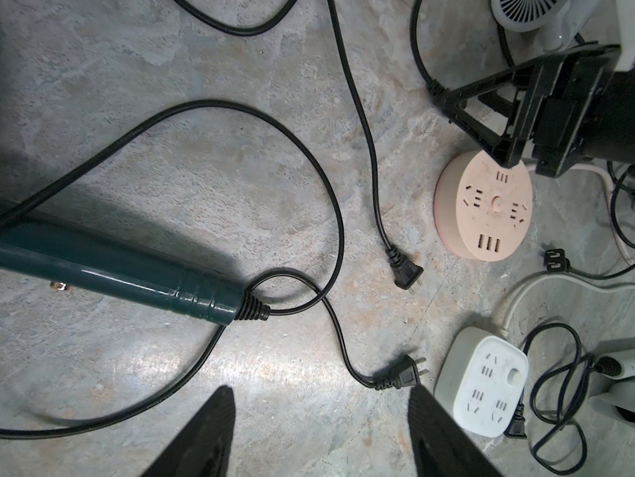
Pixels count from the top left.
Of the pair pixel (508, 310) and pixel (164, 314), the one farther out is pixel (508, 310).
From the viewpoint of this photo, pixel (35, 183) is 174 millimeters away.
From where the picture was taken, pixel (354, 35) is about 237 millimeters away.
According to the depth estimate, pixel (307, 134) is 229 millimeters from the camera.
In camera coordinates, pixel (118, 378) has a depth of 196 millimeters.
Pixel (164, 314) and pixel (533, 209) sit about 416 millimeters from each other.
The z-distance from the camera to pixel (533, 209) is 331 millimeters.
